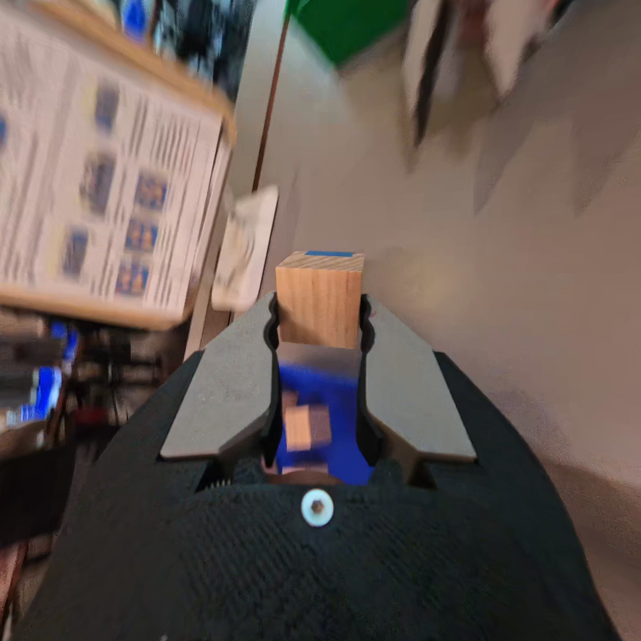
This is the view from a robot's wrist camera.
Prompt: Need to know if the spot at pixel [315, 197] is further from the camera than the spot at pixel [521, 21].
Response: Yes

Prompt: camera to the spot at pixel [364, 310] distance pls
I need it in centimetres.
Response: Somewhere near 12.5 cm.

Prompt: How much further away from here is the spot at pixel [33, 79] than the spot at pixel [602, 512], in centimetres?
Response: 10.8 cm farther.

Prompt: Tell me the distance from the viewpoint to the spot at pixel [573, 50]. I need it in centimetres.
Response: Estimated at 24.1 cm.

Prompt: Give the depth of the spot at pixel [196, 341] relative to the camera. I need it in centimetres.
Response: Around 60.1 cm.

